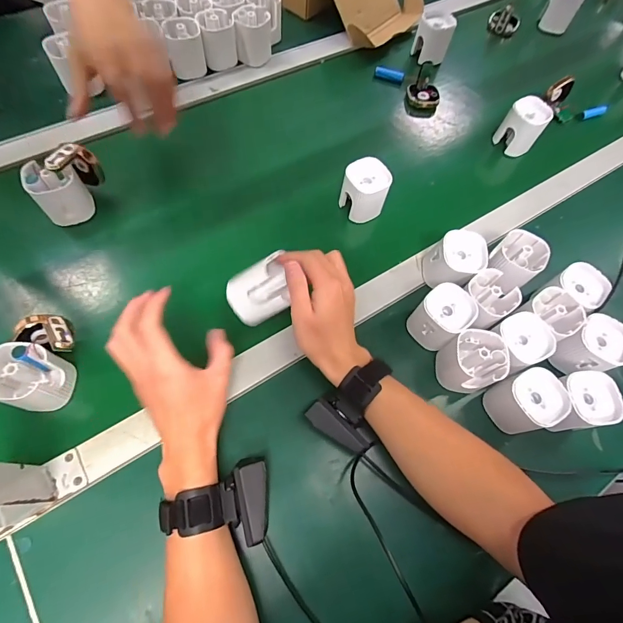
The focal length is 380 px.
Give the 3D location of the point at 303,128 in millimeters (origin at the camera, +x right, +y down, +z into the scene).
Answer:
(-13, -312, 649)

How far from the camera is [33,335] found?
1.285 feet

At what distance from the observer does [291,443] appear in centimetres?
40.6

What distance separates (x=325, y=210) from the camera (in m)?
0.64

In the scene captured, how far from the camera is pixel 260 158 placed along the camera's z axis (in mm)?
664

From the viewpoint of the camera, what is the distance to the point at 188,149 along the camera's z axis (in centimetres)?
64.2

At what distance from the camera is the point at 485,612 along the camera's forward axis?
344mm

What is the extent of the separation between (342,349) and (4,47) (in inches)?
29.79

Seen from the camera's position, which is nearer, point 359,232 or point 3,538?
point 3,538

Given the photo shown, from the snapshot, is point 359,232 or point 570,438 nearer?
point 570,438

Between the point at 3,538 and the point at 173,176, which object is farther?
the point at 173,176

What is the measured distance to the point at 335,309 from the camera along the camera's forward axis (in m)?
0.37

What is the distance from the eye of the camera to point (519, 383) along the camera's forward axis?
0.40 metres

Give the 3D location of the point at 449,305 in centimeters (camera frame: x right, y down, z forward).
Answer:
(15.7, -0.6, 43.1)

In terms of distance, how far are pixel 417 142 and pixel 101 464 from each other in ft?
1.97

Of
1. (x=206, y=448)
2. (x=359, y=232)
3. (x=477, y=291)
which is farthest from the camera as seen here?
(x=359, y=232)

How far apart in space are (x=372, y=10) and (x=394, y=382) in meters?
0.73

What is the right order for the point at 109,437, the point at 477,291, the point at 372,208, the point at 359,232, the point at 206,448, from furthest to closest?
1. the point at 359,232
2. the point at 372,208
3. the point at 477,291
4. the point at 109,437
5. the point at 206,448

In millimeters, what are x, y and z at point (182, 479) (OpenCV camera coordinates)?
(-111, 144, 327)

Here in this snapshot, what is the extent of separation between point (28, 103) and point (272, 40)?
40.9cm

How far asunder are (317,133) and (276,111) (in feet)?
0.26

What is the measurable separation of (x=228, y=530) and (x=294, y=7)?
0.86 m

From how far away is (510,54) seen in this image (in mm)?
834
